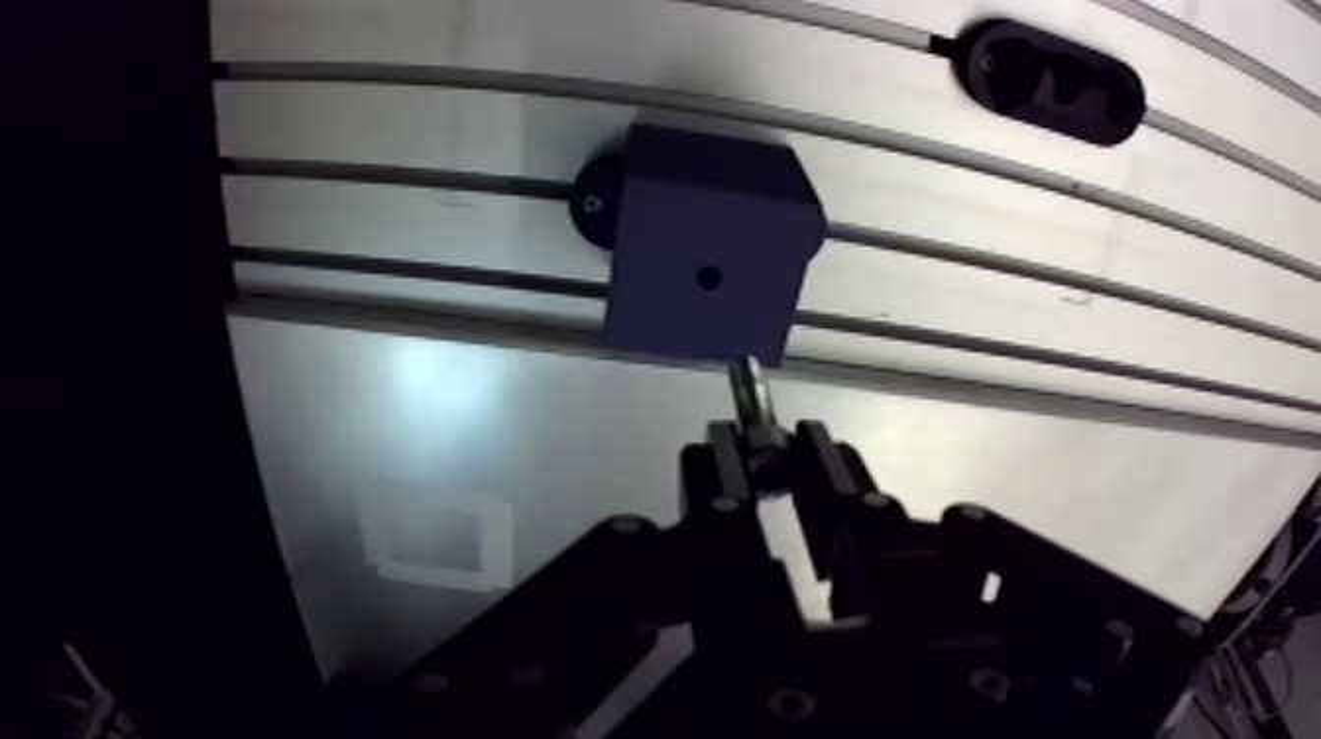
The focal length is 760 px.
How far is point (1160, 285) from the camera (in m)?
0.354
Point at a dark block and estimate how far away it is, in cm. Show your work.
Position in the image: (722, 219)
Opposite edges: (615, 236), (808, 259)
Apparent size = sqrt((808 - 615)^2 + (259 - 236)^2) = 194 px
Real size ≈ 7.4 cm
Distance from the camera = focal length * real size / apparent size = 760 * 7.4 / 194 = 29.0 cm
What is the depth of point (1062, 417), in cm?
39.5
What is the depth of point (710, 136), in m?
0.317
